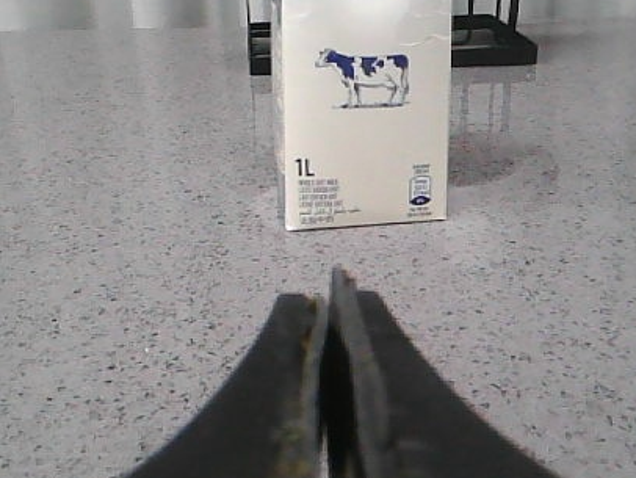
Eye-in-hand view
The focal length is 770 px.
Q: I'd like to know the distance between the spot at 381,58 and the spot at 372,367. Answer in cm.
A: They're about 23.8 cm apart.
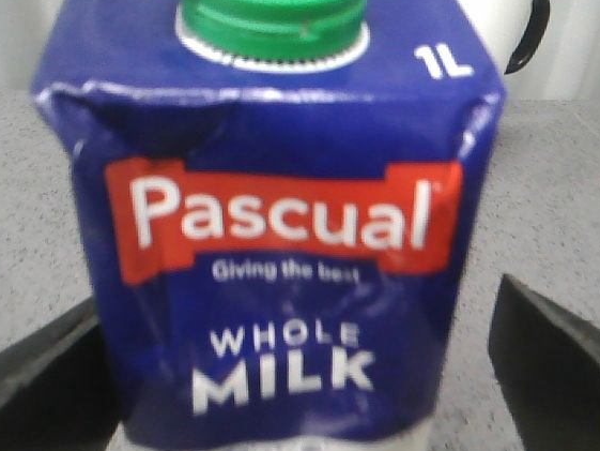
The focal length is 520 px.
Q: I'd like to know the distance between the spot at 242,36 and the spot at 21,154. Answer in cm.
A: They're about 42.1 cm apart.
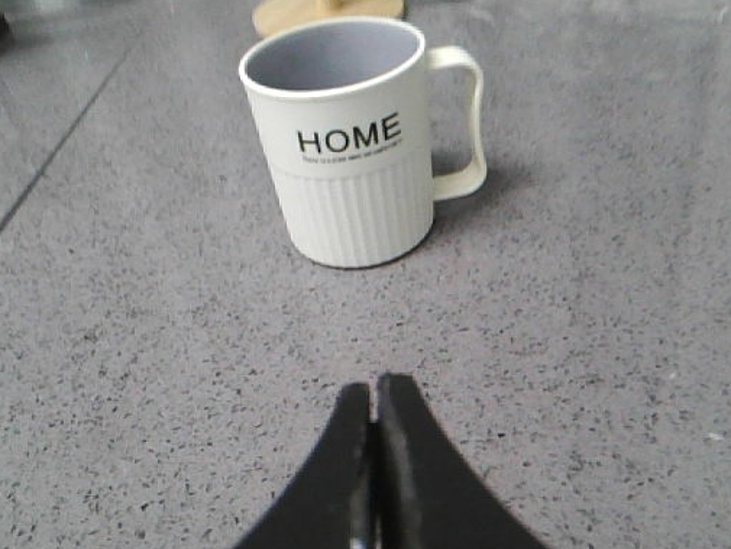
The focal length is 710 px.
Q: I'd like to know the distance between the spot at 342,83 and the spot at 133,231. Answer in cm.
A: They're about 14.0 cm apart.
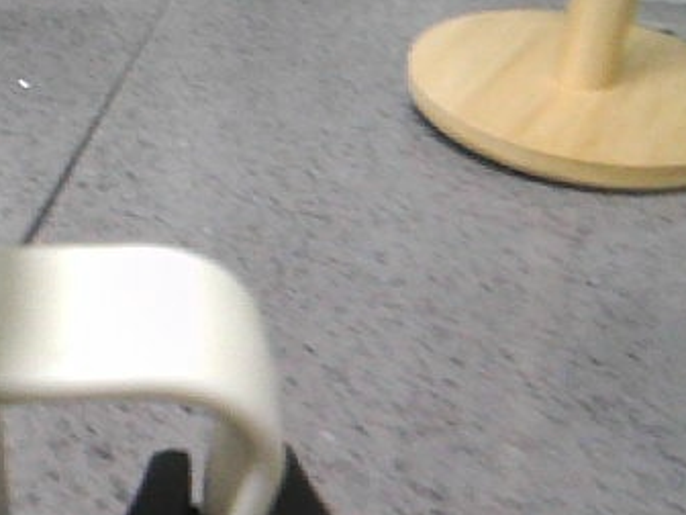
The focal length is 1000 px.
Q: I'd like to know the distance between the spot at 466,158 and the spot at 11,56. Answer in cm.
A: They're about 19.1 cm apart.
